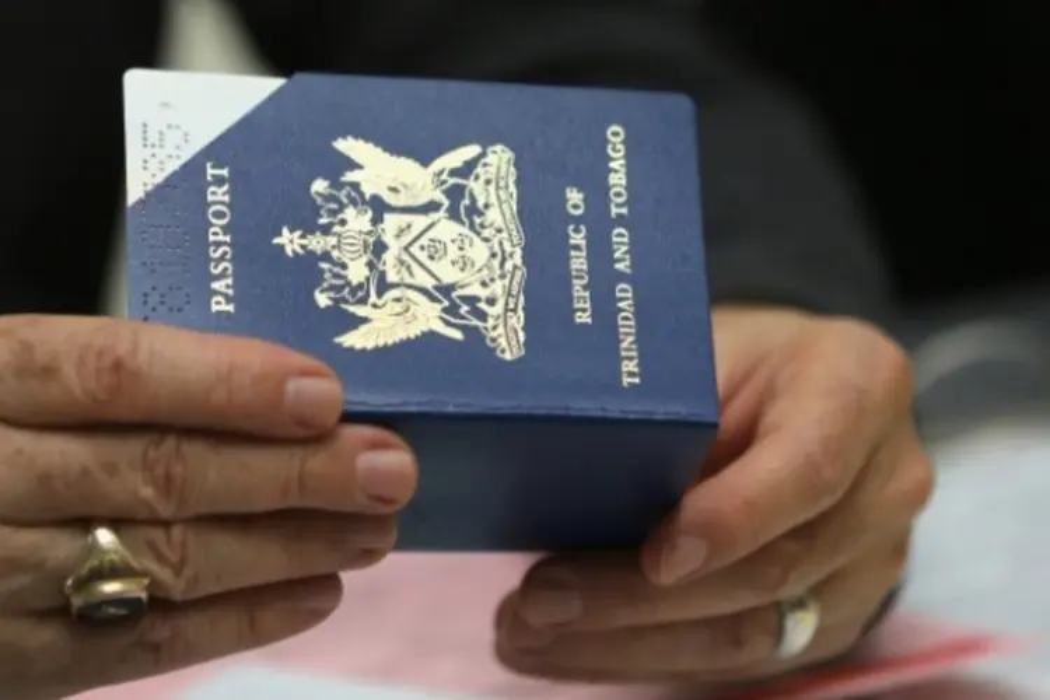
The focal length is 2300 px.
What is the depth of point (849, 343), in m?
0.57
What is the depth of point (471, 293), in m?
0.47
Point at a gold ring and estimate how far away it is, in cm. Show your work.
Location: (107, 581)
Endpoints: (102, 525), (111, 620)
Span in the image = sqrt((111 - 102)^2 + (620 - 525)^2) = 95 px
Real span: about 1.9 cm
Distance = focal length * real span / span in the image = 2300 * 1.9 / 95 = 46.0 cm
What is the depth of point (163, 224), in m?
0.47
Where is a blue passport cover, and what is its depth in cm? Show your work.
Location: (452, 280)
Endpoints: (129, 108), (717, 419)
Span in the image = sqrt((717 - 129)^2 + (419 - 108)^2) = 665 px
Real span: about 13.8 cm
Distance = focal length * real span / span in the image = 2300 * 13.8 / 665 = 47.7 cm
